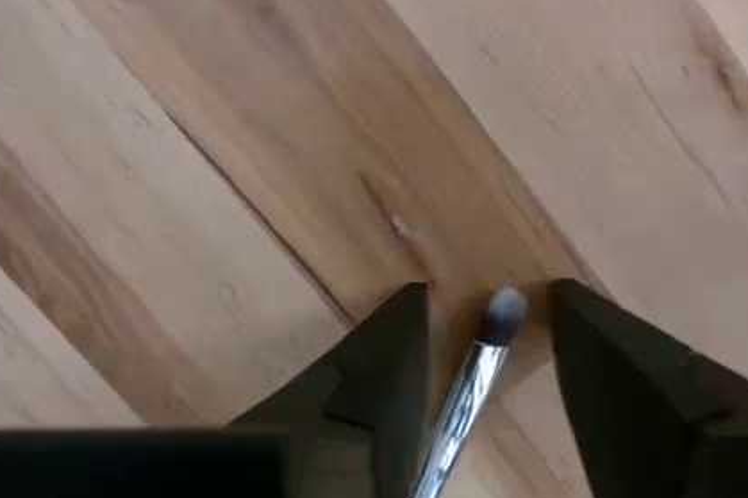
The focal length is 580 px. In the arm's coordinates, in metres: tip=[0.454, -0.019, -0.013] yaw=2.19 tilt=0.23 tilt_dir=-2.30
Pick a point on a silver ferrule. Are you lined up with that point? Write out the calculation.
Silver ferrule: pixel (473, 386)
Going straight down, the gripper lands at: (499, 299)
Offset right in the picture ≈ -0.005 m
Offset up in the picture ≈ -0.014 m
Picture right, in the arm's axes = (cos(yaw), sin(yaw)) = (cos(2.19), sin(2.19)) = (-0.580, 0.814)
Picture up, in the arm's axes = (-sin(yaw), cos(yaw)) = (-0.814, -0.580)
Move = offset right × picture right + offset up × picture up = -0.005 × (-0.580, 0.814) + (-0.014) × (-0.814, -0.580) = (0.014, 0.004) m
New position = tip + move = (0.454, -0.019) + (0.014, 0.004) = (0.468, -0.015) m
Length of the move = √(0.014² + 0.004²) = 0.015 m
Lined up (within 0.02 m)? 0.015 < 0.02, so yes
